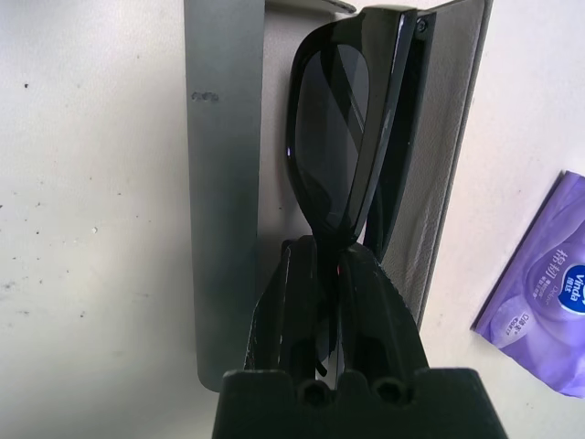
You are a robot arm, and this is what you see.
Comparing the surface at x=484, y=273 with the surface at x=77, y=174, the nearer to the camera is the surface at x=77, y=174.
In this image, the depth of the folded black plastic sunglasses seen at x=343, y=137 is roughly 109 mm.
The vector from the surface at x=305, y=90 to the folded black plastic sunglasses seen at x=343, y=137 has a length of 24 mm.
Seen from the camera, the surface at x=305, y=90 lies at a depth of 120 mm.
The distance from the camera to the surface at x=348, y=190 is 111 mm.
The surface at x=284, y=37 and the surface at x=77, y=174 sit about 90 mm from each other.
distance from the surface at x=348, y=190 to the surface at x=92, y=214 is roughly 92 mm
